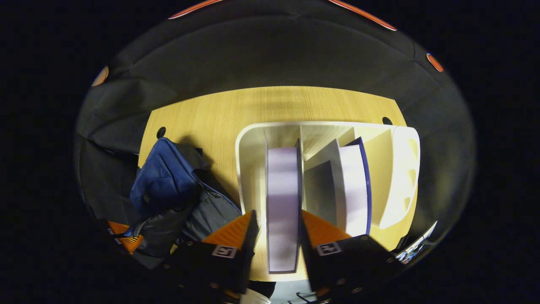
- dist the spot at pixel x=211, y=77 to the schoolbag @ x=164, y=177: 33.9 cm.
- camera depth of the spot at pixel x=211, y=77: 30.3 cm.
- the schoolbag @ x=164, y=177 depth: 26.7 cm.
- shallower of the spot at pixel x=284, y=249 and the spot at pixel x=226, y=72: The spot at pixel x=284, y=249.
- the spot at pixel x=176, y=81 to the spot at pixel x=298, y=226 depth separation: 13.2 cm.
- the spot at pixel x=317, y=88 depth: 39.7 cm.
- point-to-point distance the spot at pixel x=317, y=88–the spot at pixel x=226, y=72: 30.1 cm.
